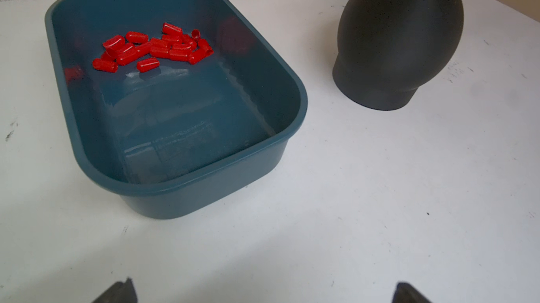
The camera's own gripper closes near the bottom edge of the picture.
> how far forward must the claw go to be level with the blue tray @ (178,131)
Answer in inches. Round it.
Around 7 inches
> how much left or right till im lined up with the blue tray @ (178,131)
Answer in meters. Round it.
Left: 0.08 meters
